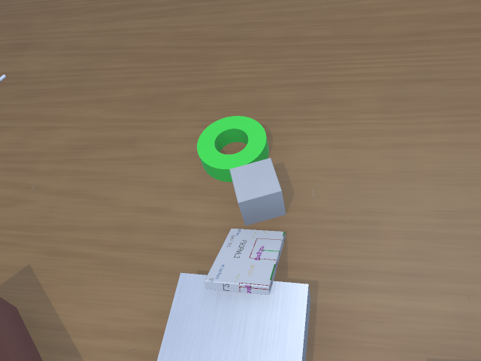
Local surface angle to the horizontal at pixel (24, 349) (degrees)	90
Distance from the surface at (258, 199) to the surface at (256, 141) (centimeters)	8
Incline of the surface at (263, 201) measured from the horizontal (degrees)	90
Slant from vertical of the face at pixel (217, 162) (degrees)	90
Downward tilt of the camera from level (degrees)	52
